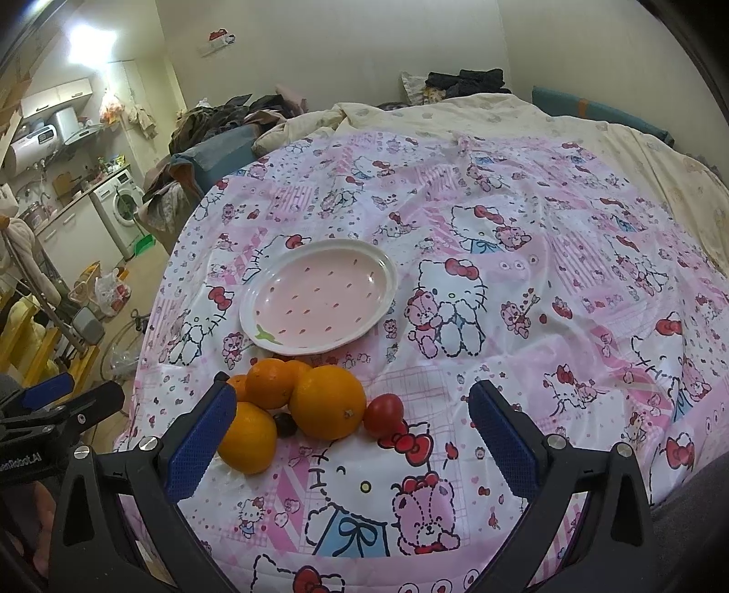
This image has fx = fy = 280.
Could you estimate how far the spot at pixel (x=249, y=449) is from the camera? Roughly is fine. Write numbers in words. One hundred ninety millimetres
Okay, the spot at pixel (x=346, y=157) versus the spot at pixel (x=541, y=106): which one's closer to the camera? The spot at pixel (x=346, y=157)
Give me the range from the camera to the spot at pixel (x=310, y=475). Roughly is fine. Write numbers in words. One hundred ninety-one millimetres
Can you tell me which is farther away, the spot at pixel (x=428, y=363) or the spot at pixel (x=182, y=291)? The spot at pixel (x=182, y=291)
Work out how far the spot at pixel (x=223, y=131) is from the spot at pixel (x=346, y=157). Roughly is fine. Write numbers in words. Four hundred eighty-eight millimetres
